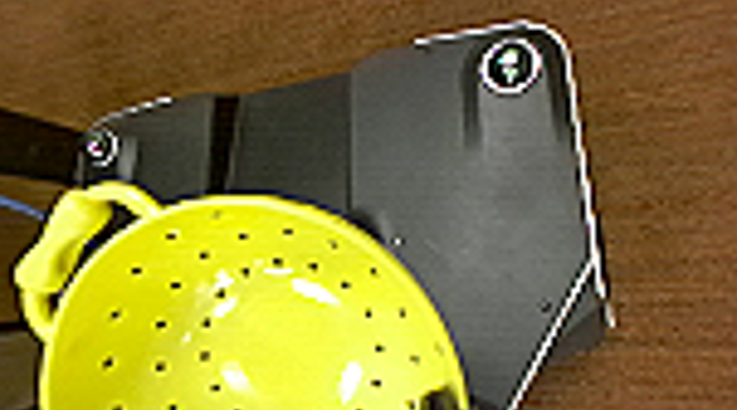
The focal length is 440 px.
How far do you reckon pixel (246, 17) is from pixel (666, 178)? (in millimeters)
755
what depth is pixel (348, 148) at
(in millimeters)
523
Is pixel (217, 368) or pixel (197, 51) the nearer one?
pixel (217, 368)
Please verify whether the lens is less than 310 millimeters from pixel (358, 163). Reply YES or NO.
NO
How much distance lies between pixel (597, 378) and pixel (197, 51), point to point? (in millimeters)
890
